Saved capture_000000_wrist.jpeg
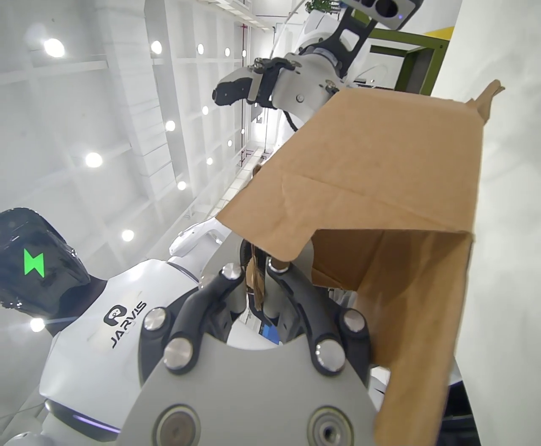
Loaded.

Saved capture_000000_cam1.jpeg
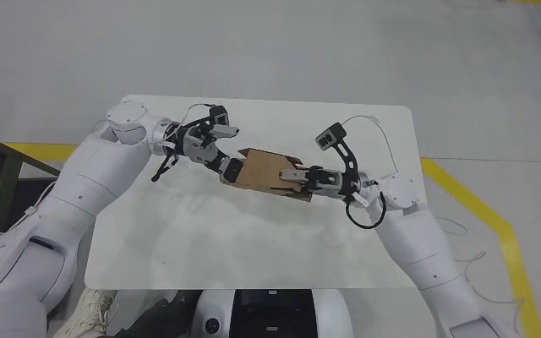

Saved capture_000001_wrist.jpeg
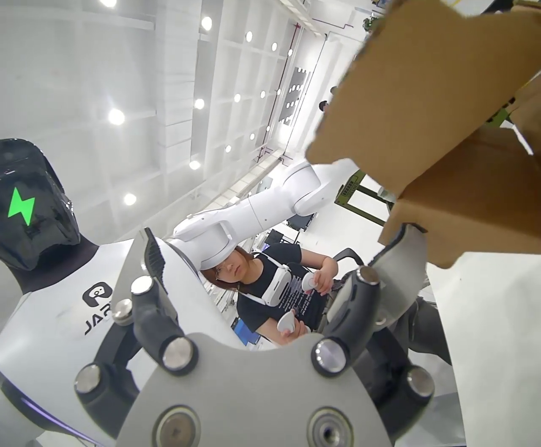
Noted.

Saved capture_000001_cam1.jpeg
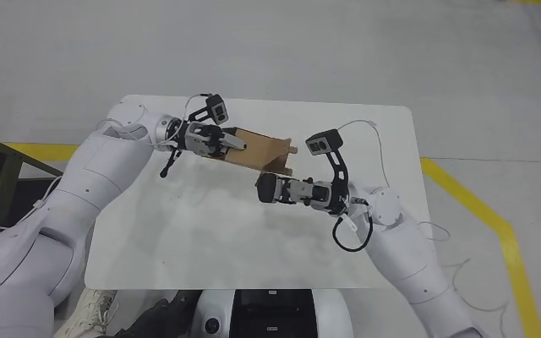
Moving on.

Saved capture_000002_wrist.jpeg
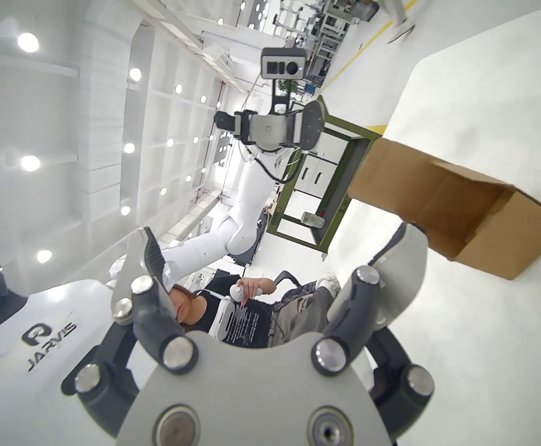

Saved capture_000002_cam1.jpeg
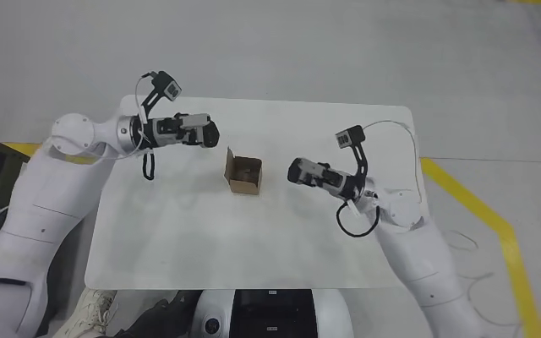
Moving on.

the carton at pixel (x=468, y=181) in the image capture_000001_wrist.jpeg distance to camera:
0.1 metres
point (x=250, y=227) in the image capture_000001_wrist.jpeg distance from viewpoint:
0.5 metres
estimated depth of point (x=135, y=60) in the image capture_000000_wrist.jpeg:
3.3 metres
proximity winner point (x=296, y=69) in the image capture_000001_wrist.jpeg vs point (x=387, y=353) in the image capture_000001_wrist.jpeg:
Point (x=387, y=353) in the image capture_000001_wrist.jpeg
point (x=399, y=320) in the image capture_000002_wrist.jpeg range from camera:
0.3 metres
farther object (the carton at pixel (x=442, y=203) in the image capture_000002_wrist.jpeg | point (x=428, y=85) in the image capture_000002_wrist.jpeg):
Point (x=428, y=85) in the image capture_000002_wrist.jpeg
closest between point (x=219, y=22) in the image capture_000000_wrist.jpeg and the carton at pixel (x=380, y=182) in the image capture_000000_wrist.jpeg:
The carton at pixel (x=380, y=182) in the image capture_000000_wrist.jpeg
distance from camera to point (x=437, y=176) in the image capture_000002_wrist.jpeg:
0.2 metres
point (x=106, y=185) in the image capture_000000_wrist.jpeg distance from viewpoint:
3.5 metres
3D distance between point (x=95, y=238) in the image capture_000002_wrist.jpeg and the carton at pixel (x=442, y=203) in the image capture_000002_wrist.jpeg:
5.3 metres
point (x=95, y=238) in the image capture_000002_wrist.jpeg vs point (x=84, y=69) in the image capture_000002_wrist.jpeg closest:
Point (x=84, y=69) in the image capture_000002_wrist.jpeg
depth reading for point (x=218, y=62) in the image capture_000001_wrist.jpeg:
3.9 metres
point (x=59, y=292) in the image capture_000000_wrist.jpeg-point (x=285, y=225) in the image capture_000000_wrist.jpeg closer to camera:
Point (x=285, y=225) in the image capture_000000_wrist.jpeg
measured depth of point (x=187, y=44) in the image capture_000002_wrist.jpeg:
3.7 metres
